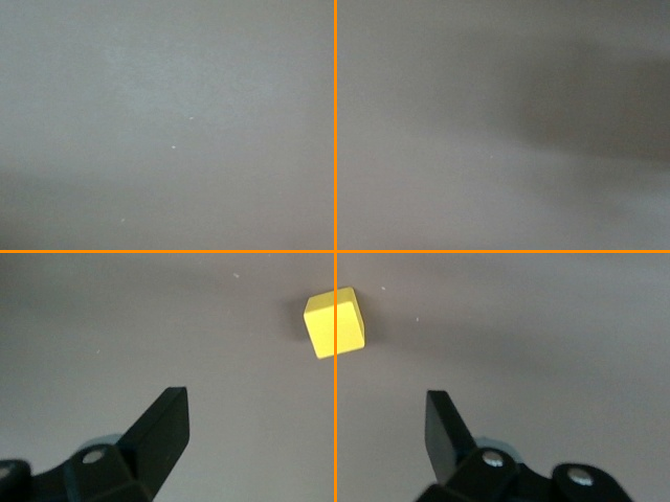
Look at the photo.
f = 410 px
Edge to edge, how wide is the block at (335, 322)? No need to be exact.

5 centimeters

